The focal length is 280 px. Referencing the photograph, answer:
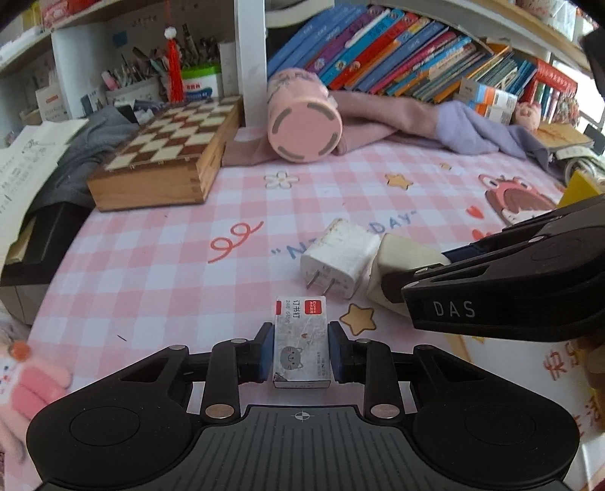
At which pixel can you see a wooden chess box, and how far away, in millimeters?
(166, 151), 271 millimeters

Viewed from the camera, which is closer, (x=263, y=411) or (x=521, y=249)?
(x=263, y=411)

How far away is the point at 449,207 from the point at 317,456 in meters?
0.313

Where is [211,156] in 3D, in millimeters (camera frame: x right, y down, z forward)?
(-105, -118, 293)

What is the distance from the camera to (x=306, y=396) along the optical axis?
15.7cm

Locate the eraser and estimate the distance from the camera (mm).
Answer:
(401, 257), 171 mm

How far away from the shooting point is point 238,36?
32.6 centimetres

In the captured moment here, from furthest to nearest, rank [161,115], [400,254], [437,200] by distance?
[161,115] > [437,200] > [400,254]

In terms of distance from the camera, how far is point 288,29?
389mm

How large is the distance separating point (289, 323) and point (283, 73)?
1.238 ft

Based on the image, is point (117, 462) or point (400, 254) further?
point (400, 254)

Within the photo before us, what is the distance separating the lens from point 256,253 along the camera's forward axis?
0.777ft

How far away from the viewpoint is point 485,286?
0.071 m

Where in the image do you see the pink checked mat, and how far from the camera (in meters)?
[151,272], 0.219 meters

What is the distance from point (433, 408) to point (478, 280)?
4.1cm

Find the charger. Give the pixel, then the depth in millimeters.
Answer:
(338,261), 195 millimeters

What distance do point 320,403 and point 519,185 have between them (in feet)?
1.484

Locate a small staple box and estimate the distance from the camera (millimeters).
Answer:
(301, 363), 138 millimeters

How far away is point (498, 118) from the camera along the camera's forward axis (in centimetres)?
45.4

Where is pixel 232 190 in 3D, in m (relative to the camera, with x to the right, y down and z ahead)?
(-0.080, -0.078, 0.301)

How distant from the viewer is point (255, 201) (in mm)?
287

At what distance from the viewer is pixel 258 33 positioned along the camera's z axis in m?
0.317

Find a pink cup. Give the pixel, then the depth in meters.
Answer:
[304,117], 0.288 meters
